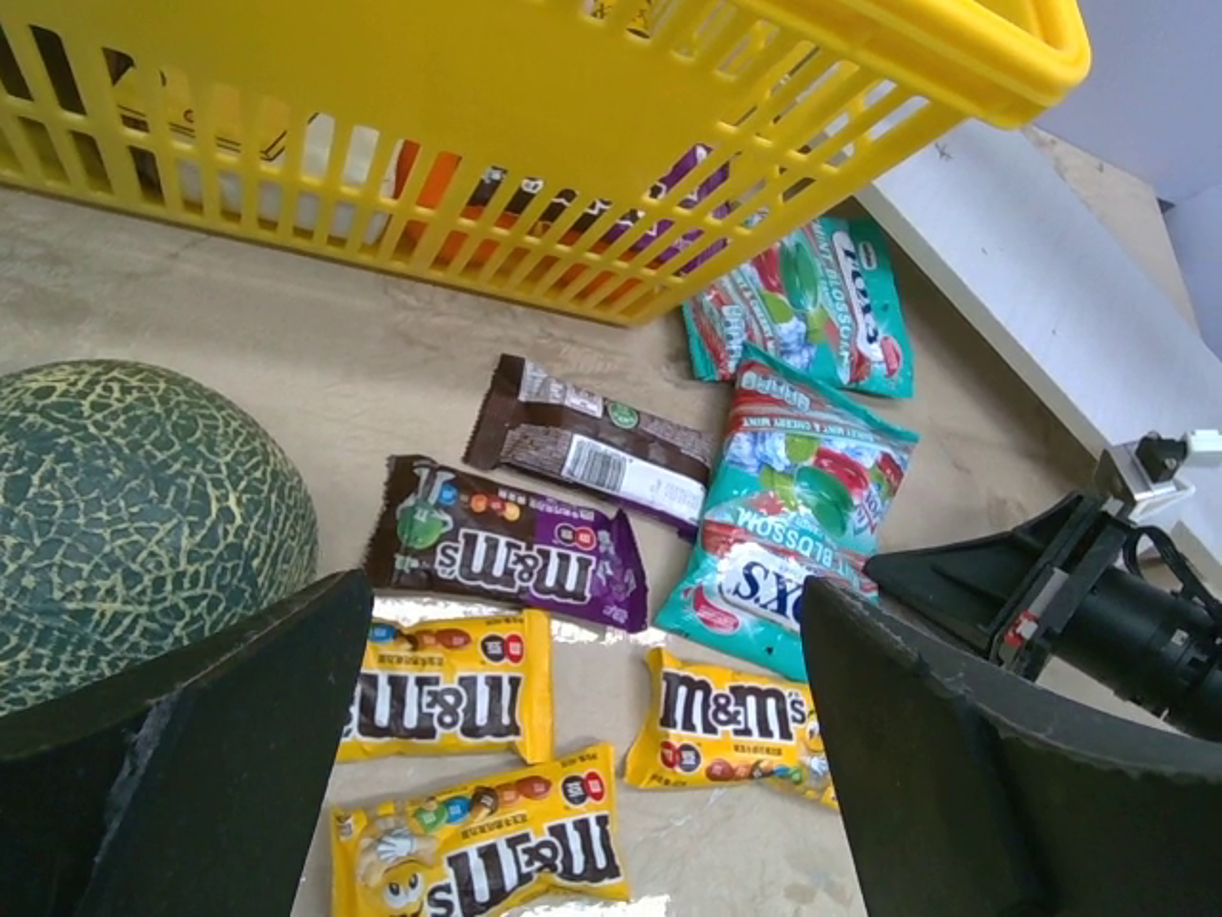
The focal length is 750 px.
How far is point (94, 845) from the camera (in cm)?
7.0
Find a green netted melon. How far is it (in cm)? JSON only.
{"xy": [159, 520], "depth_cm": 18.5}
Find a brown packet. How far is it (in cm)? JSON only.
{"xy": [541, 425], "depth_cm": 36.2}
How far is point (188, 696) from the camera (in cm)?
8.5
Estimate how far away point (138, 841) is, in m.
0.08
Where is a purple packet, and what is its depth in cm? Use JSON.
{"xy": [455, 533], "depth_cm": 32.4}
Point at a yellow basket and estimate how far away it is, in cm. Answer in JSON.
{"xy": [583, 157], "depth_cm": 27.1}
